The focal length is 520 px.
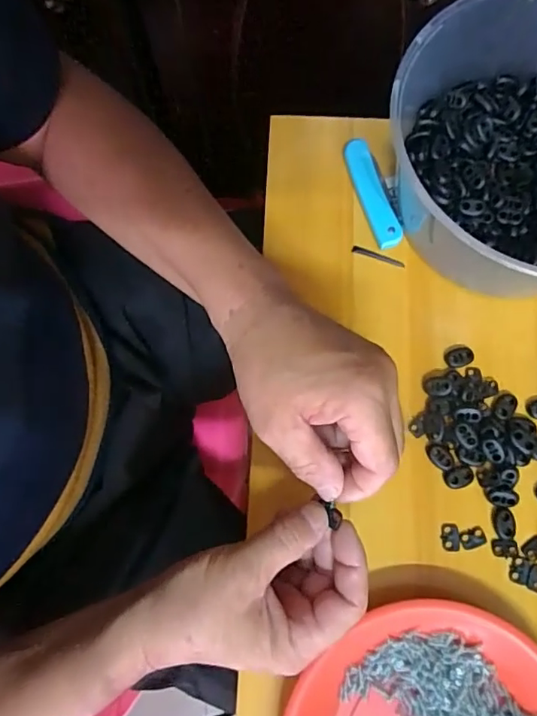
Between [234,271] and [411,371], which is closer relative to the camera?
[234,271]

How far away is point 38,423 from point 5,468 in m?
0.036

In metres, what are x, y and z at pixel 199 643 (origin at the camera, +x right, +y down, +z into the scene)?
(-0.036, 0.150, 0.270)

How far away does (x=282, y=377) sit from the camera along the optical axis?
0.270 m

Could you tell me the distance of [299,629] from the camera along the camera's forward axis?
0.275 m

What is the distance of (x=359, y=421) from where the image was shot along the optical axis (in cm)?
26.6

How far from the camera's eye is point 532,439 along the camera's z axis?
0.382m

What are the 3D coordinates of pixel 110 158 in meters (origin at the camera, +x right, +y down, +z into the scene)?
(-0.098, -0.123, 0.318)

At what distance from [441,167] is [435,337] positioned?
13.3 centimetres

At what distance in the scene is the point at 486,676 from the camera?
34.4 centimetres

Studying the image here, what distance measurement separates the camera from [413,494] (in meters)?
0.382

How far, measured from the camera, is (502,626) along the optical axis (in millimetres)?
335

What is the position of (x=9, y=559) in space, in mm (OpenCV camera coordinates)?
(-183, 143, 364)

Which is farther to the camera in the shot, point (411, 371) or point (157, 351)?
point (157, 351)

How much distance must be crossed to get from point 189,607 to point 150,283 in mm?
277

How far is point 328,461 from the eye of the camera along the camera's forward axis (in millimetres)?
287

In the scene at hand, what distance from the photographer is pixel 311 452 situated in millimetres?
283

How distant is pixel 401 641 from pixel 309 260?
0.285 m

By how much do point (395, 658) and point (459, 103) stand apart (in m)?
0.424

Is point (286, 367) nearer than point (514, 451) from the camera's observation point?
Yes

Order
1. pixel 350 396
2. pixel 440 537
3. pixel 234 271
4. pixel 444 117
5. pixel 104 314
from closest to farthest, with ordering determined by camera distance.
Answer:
pixel 350 396 → pixel 234 271 → pixel 440 537 → pixel 444 117 → pixel 104 314

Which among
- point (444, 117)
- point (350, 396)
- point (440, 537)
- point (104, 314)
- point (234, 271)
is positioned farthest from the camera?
point (104, 314)

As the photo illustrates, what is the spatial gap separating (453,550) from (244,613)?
177 mm
